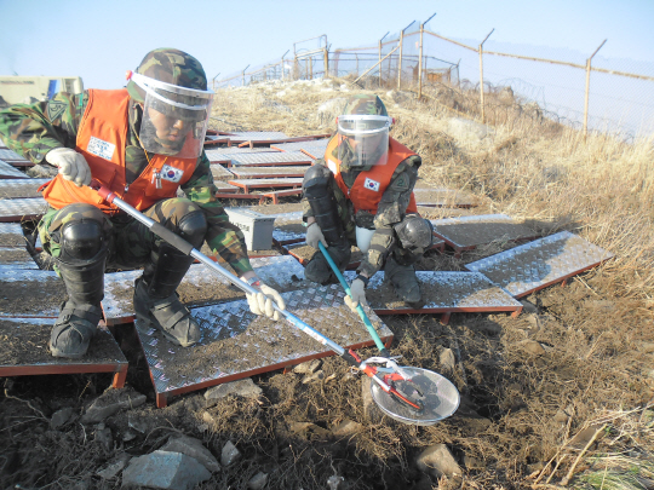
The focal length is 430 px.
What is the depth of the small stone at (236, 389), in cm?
223.6
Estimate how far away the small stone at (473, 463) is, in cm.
210.5
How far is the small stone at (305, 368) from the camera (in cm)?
247.3
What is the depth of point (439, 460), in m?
2.066
